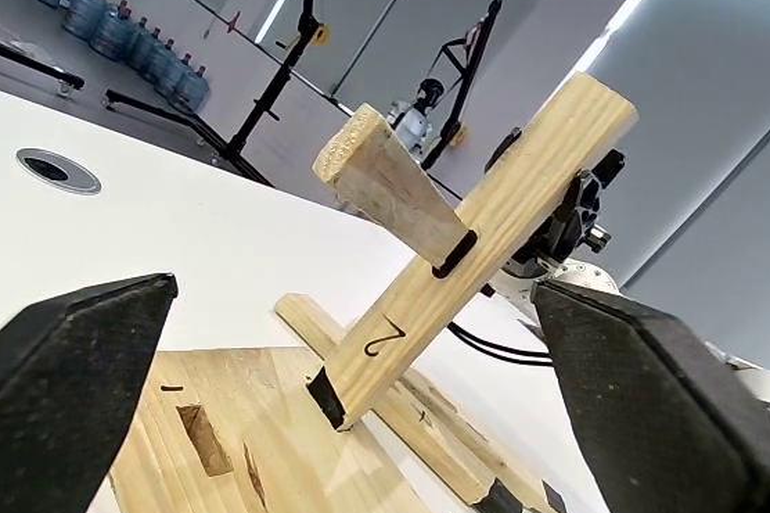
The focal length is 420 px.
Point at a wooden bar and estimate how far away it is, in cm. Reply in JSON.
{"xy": [575, 129], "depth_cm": 21.6}
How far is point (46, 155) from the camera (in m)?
0.345
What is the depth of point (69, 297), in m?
0.070
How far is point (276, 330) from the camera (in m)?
0.349
